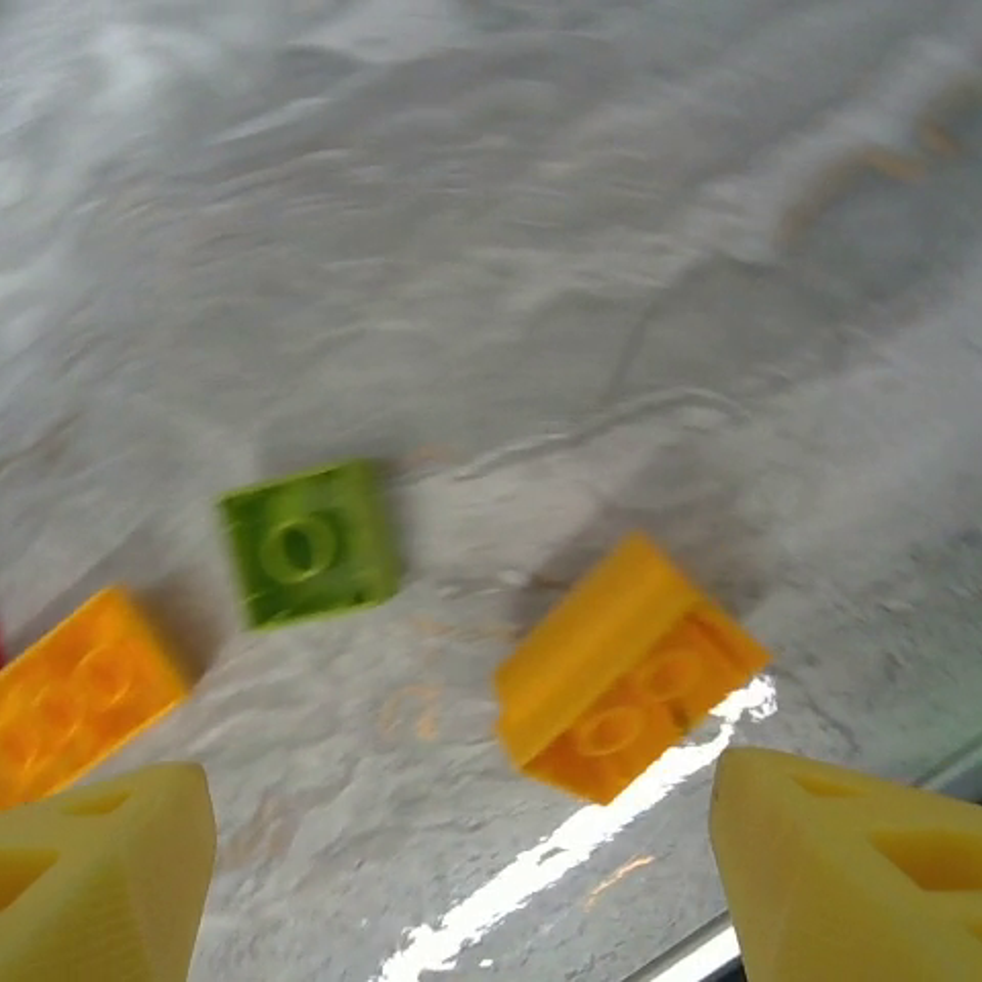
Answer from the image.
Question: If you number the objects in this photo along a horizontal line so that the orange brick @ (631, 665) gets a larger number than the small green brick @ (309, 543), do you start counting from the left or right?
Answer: left

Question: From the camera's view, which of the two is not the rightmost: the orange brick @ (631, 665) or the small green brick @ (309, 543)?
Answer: the small green brick

